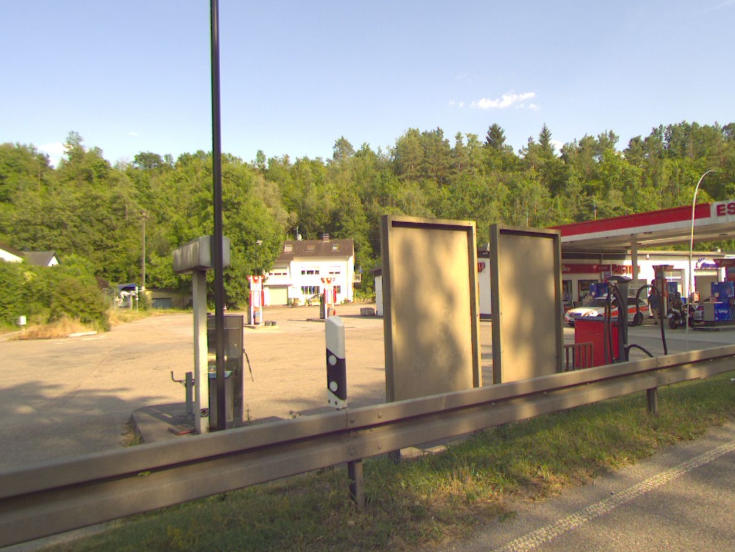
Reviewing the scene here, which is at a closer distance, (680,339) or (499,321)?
(499,321)

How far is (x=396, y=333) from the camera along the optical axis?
5.16 metres

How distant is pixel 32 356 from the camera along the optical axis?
757 inches

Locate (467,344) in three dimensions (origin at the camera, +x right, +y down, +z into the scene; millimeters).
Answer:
(1014, 672, 5886)

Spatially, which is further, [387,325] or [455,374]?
[455,374]

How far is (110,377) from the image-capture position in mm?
14034

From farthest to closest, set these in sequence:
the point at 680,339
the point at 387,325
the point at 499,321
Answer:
the point at 680,339 → the point at 499,321 → the point at 387,325

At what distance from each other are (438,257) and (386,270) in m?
0.70

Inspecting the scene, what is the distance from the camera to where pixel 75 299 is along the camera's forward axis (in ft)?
116

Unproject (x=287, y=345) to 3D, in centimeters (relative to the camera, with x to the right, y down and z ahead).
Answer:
(-293, 245, 2152)

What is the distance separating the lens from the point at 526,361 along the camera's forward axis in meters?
6.53

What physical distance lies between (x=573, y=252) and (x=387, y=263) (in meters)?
35.7

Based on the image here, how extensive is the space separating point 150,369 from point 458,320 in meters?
11.6

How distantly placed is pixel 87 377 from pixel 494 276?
11677mm

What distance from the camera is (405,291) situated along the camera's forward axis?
17.7ft

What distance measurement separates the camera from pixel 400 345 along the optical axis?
5288 millimetres

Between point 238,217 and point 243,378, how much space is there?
181 feet

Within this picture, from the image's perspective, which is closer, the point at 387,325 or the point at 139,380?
the point at 387,325

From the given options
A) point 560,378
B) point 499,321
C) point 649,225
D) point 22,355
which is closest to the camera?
point 499,321

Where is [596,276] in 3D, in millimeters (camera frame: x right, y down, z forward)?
(15568, 10, 39106)

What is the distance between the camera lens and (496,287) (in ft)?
20.4

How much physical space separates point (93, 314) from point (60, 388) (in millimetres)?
25148

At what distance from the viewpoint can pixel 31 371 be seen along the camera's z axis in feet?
50.2
